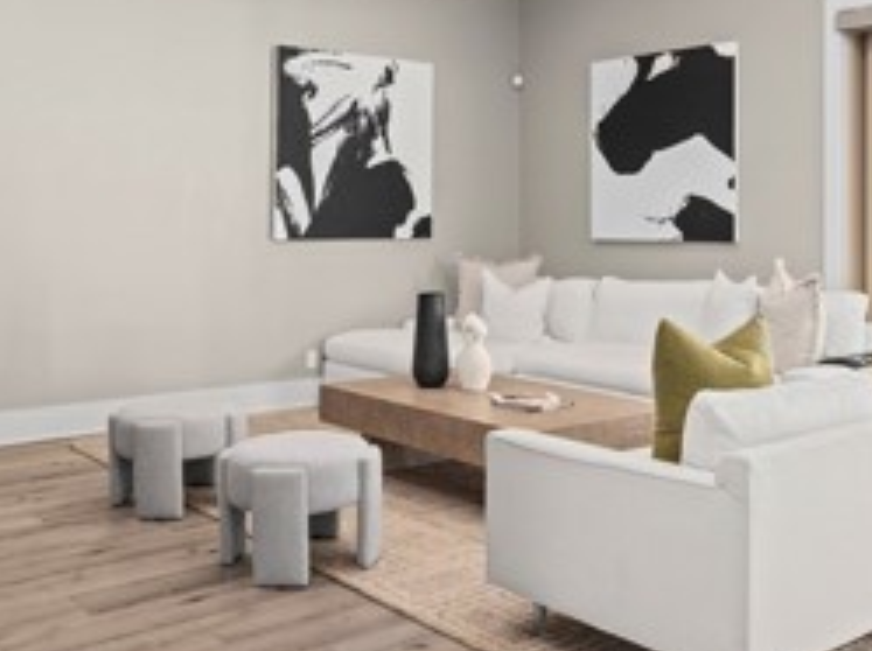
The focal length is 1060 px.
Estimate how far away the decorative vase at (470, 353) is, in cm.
517.9
